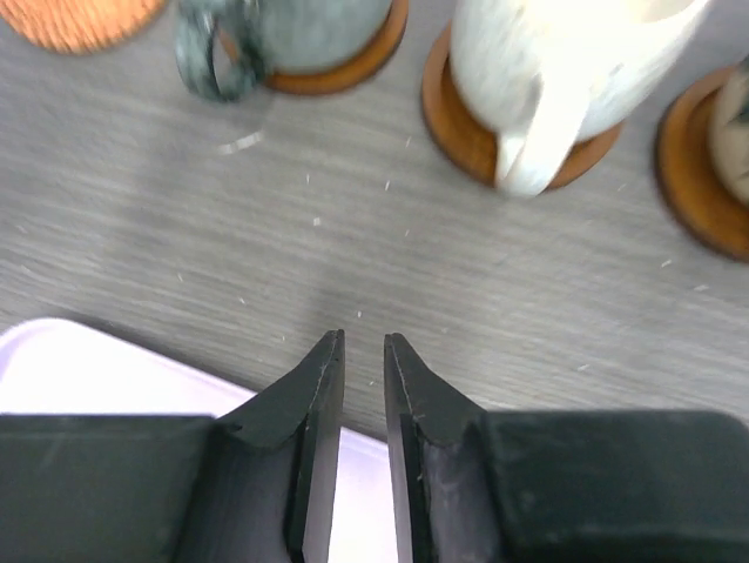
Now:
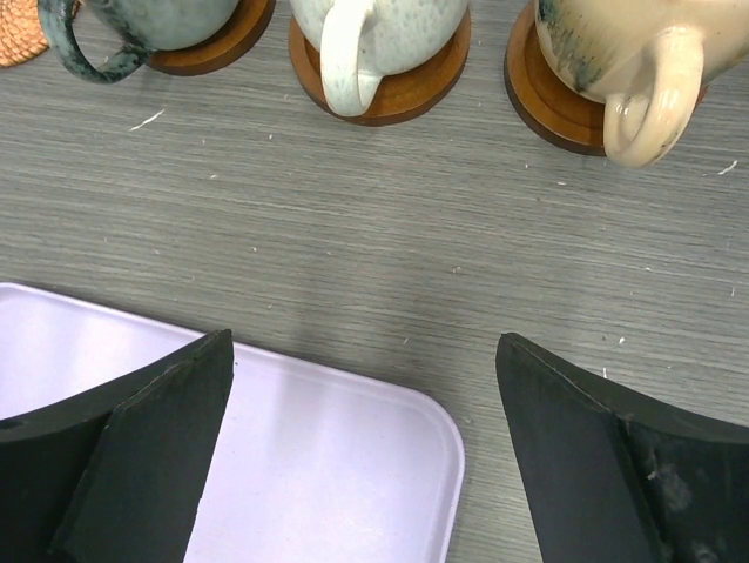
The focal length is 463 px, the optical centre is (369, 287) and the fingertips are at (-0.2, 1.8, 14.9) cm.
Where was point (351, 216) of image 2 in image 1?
[473, 292]
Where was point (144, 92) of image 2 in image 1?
[243, 108]
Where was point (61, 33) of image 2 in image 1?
[201, 52]
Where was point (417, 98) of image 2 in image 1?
[560, 172]
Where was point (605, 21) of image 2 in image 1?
out of view
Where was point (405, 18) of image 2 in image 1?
[608, 101]
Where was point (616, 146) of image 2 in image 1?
out of view
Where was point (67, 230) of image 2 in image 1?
[134, 259]
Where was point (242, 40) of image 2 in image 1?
[366, 70]
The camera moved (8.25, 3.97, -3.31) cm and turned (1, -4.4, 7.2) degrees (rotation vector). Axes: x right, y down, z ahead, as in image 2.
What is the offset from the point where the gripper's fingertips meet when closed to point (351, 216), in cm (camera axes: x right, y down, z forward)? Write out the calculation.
In image 1: (473, 292)
Lens distortion: small
Without the rotation = (473, 292) rotated by (-1, 4.4, -7.2) degrees = (511, 285)
Parallax in x = 511 - 351 = 160 px
Pixels from centre = 511 - 369 = 142 px
Depth = (focal length * move right - pixels from centre * move ahead) / parallax = (463 * 8.25 - 142 * (-3.31)) / 160 = (3819.75 - (-470.02)) / 160 = 4289.77 / 160 = 26.8 cm
Right of the camera = (x - centre x) * depth / focal length = (351 - 369) * 26.8 / 463 = -1.0 cm
Down from the camera = (y - centre y) * depth / focal length = (216 - 287) * 26.8 / 463 = -4.1 cm
From the fingertips = (right, down, depth) - fingertips = (-1.0, -4.1, 26.8) - (-0.2, 1.8, 14.9) = (-0.8, -5.9, 11.9) cm
Is that point where the fingertips would close? no
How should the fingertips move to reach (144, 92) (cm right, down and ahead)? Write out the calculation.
In image 1: (243, 108)
Lens distortion: small
Without the rotation = (243, 108) rotated by (-1, 4.4, -7.2) degrees = (261, 135)
Parallax in x = 261 - 144 = 117 px
Pixels from centre = 261 - 369 = -108 px
Depth = (focal length * move right - pixels from centre * move ahead) / parallax = (463 * 8.25 - (-108) * (-3.31)) / 117 = (3819.75 - 357.48) / 117 = 3462.27 / 117 = 29.6 cm
Right of the camera ≈ -14.5 cm
Down from the camera ≈ -12.6 cm
From the fingertips = (right, down, depth) - fingertips = (-14.5, -12.6, 29.6) - (-0.2, 1.8, 14.9) = (-14.3, -14.4, 14.7) cm
Is that point where the fingertips would close? no
